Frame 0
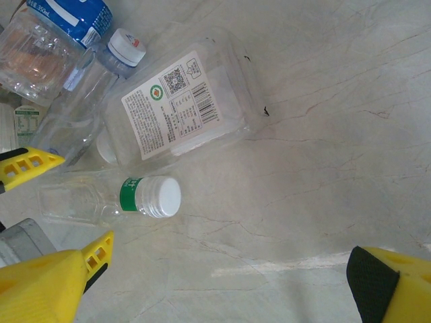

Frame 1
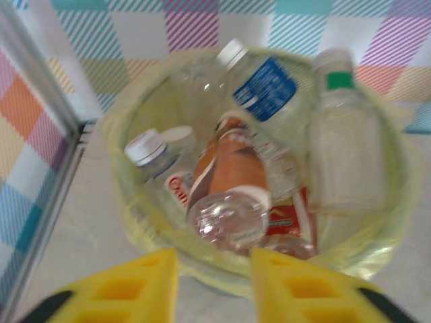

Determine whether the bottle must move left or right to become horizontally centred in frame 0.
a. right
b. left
a. right
